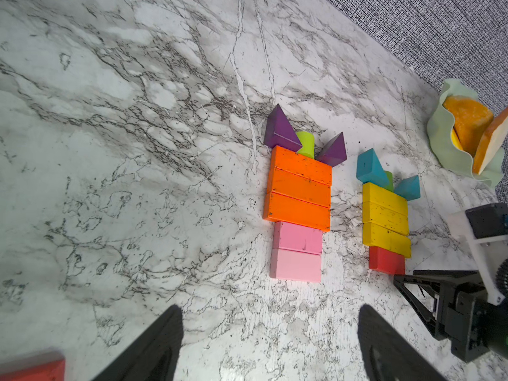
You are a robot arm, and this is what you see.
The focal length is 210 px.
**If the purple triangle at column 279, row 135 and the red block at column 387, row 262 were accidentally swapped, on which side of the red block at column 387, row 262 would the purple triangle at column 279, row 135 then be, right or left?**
Right.

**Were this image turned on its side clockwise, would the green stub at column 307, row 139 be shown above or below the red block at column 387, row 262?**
Above.

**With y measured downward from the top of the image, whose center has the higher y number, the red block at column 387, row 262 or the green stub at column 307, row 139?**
The red block.

